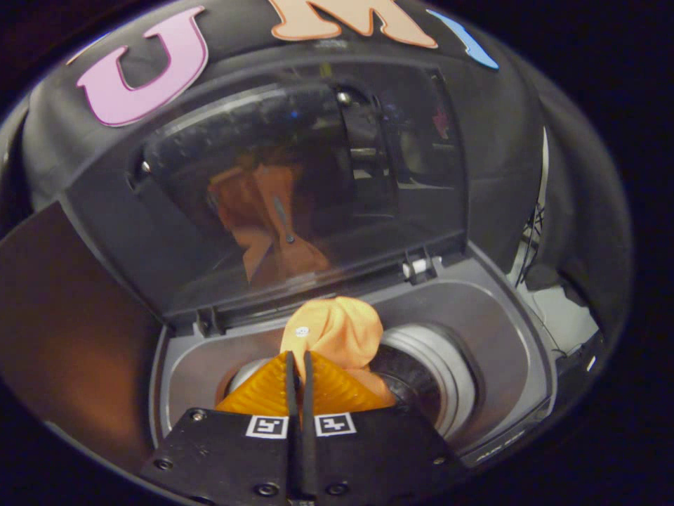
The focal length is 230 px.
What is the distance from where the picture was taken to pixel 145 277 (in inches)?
7.20

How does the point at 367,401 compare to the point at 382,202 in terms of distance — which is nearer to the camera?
the point at 367,401

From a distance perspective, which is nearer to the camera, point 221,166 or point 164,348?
point 221,166

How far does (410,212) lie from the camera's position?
0.231 metres

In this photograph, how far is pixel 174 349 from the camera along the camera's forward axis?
0.192 meters

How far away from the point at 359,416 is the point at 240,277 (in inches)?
7.77

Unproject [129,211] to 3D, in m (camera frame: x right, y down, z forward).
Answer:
(-0.182, -0.047, 0.139)

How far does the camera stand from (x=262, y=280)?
0.232m

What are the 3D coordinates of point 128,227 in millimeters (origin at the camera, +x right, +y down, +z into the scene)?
(-192, -31, 148)

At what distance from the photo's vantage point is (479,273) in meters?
0.223

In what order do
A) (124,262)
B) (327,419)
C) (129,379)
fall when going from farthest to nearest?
(124,262), (129,379), (327,419)

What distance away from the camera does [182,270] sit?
195mm

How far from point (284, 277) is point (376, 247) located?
0.106m

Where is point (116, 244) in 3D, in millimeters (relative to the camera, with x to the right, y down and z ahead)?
(-218, -14, 152)

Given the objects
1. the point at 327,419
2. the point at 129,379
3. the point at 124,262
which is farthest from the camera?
the point at 124,262

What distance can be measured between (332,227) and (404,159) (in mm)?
102

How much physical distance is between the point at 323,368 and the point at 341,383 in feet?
0.058

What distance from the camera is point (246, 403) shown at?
0.239 ft

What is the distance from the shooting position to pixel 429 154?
198mm

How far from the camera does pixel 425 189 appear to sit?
220mm

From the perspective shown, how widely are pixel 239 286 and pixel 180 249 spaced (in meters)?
0.078

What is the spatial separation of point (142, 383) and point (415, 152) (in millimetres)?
382

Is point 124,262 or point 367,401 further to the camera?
point 124,262
